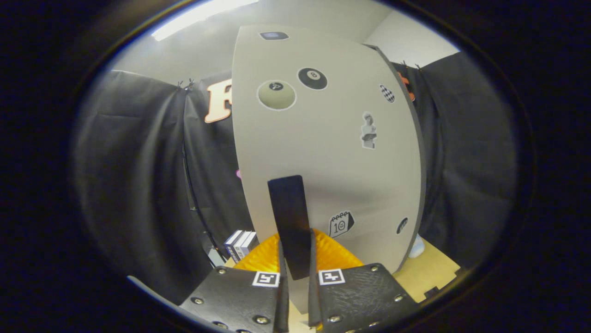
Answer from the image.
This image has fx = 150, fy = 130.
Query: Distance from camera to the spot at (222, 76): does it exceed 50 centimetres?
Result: yep
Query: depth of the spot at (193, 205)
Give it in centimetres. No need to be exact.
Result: That's 77 centimetres.
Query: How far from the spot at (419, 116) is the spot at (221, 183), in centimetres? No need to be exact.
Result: Straight line: 128 centimetres.
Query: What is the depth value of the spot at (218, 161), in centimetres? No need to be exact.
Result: It's about 78 centimetres away.
